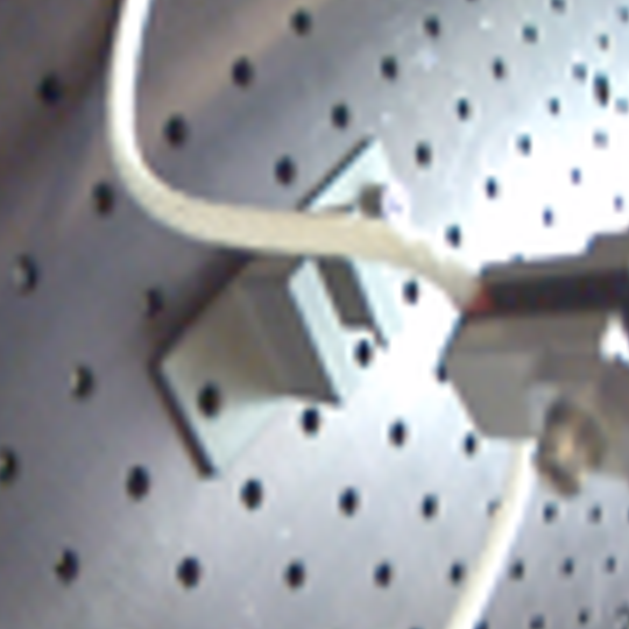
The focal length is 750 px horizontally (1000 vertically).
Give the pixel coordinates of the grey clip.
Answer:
(279, 342)

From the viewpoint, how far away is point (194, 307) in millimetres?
195

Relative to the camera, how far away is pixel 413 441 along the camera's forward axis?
0.241 metres

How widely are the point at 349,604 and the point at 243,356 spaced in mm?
72

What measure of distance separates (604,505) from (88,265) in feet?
0.789

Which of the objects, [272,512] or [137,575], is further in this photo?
[272,512]

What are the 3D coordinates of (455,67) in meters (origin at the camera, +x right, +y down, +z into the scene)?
(0.049, -0.065, 0.253)

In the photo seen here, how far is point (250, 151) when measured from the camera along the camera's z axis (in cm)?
20.5

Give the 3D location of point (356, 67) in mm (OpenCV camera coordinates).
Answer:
(13, -58, 226)

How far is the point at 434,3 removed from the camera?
0.808ft

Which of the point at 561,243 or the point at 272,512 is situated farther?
the point at 561,243

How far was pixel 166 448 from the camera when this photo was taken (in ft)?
0.625

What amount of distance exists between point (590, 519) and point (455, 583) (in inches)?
3.34

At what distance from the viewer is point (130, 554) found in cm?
18.4

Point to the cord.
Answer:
(187, 201)

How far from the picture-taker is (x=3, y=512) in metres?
0.165

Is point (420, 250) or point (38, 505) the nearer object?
point (420, 250)

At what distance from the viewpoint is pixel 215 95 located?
0.198m

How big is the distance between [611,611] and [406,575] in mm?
140
